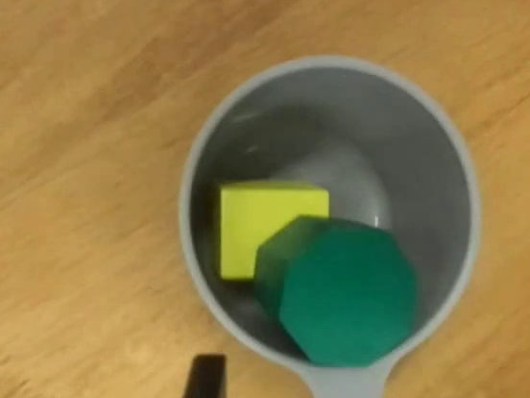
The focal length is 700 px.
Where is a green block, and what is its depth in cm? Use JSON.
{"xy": [334, 285], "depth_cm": 18.0}
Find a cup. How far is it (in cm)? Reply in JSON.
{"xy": [326, 123], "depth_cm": 23.4}
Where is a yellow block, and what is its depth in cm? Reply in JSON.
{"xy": [262, 205], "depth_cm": 21.4}
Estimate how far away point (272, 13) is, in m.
0.25
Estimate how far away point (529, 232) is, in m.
0.27
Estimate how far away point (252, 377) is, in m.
0.25
